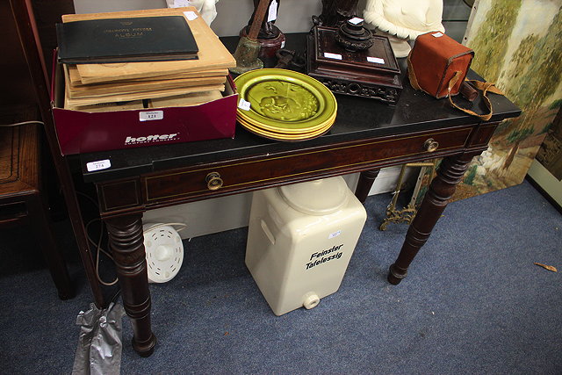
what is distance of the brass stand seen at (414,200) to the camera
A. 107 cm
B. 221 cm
B.
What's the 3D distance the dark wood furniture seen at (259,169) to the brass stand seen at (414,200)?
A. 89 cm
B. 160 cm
A.
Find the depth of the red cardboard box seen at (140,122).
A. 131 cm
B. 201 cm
A.
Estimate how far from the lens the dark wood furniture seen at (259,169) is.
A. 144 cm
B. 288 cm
A.
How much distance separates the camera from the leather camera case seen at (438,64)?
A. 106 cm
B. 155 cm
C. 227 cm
B.
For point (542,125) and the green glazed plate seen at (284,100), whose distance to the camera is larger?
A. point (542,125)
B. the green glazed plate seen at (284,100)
A.
